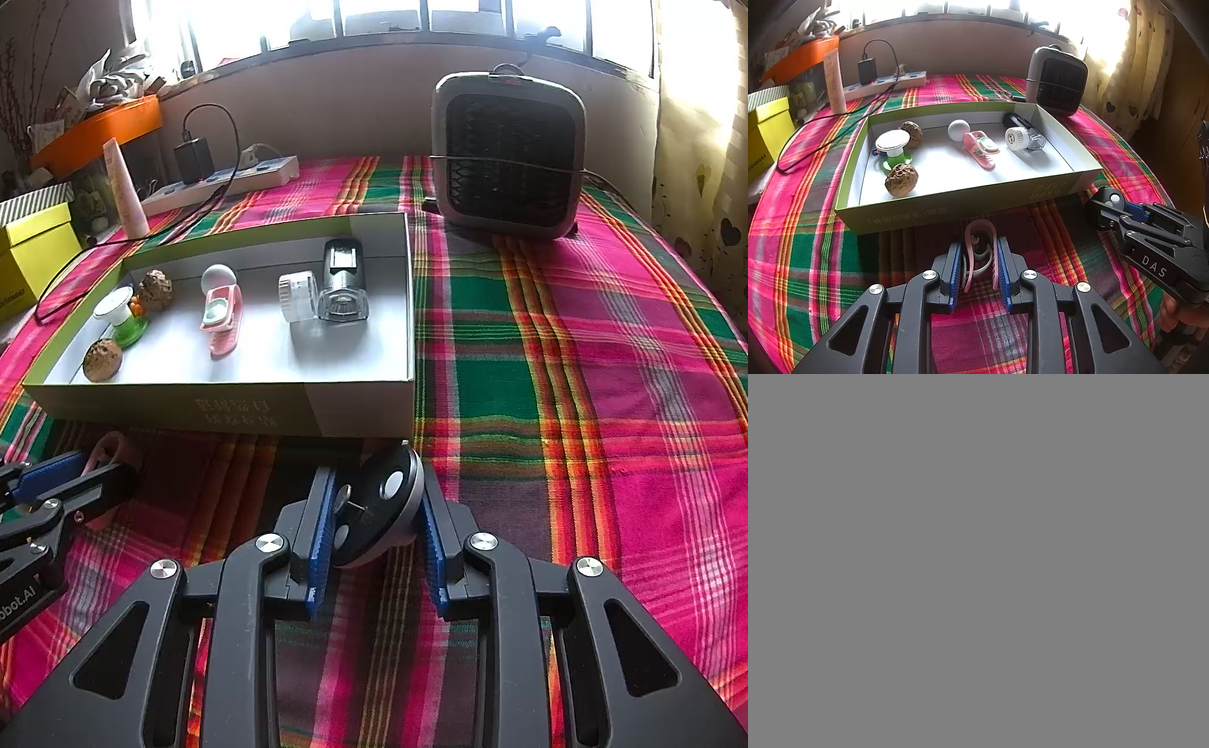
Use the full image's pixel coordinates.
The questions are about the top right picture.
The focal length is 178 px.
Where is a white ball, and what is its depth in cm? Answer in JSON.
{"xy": [959, 129], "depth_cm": 19.1}
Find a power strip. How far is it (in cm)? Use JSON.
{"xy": [887, 84], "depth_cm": 31.6}
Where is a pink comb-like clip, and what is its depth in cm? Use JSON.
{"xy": [981, 149], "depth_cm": 17.0}
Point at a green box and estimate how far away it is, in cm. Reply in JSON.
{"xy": [909, 216], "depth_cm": 11.7}
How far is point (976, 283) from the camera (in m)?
0.112
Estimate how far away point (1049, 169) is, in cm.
19.1
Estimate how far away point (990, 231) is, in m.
0.119
